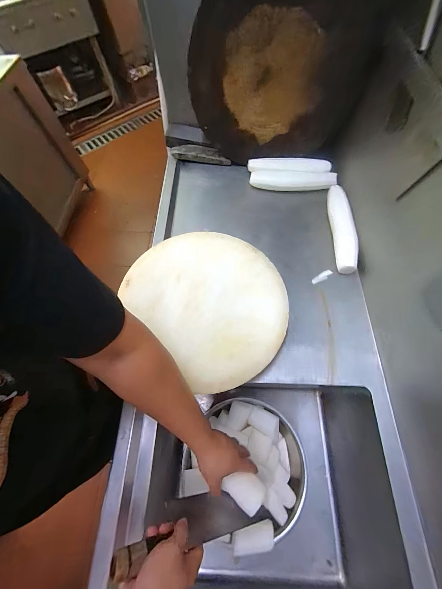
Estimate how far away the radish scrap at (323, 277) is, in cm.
59.5
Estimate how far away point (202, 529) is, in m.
0.379
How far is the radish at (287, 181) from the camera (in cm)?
71.1
